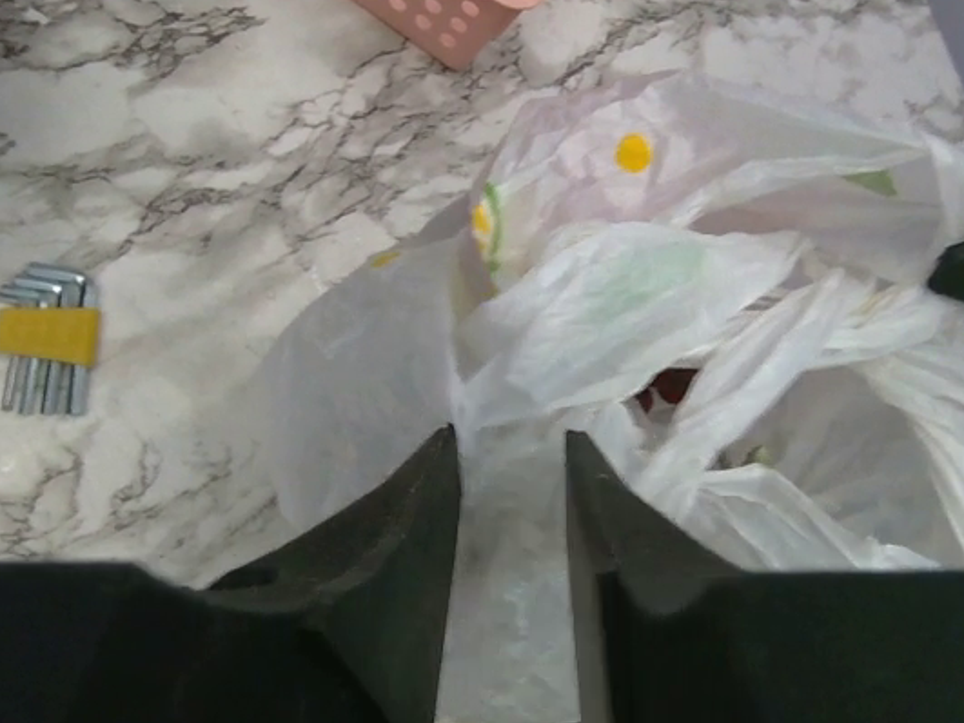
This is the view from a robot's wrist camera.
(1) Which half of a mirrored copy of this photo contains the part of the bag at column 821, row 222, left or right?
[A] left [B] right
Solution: A
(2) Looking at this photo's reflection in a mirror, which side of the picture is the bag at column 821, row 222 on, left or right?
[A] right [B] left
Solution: B
